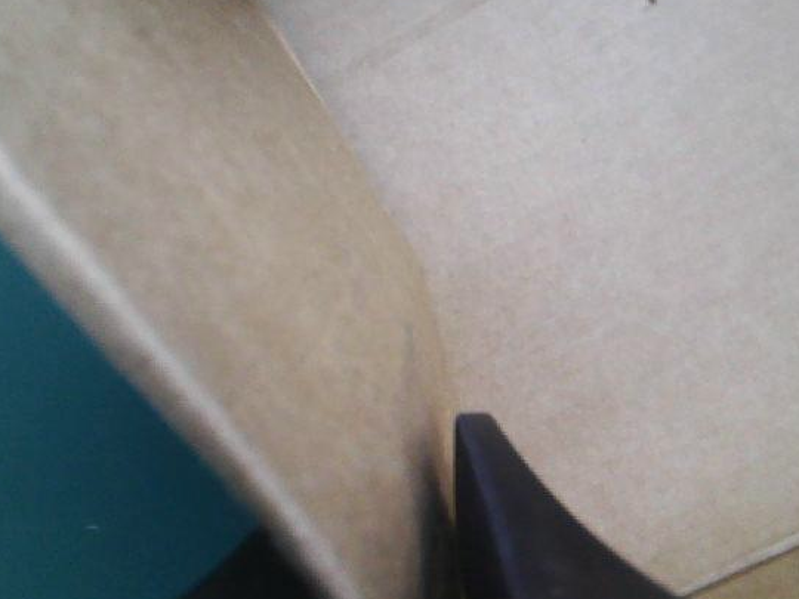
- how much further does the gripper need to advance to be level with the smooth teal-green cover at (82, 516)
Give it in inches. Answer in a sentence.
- The forward distance from the fingertips along the gripper's axis to the smooth teal-green cover at (82, 516) is 1.5 in.
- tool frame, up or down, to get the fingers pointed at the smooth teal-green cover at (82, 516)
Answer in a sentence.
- For pointing at the smooth teal-green cover at (82, 516), the required vertical shift in the tool frame is down.
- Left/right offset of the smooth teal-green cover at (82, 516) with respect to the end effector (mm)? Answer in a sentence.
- The arm's lateral step to align the jaws with the smooth teal-green cover at (82, 516) is 75 mm to the left.
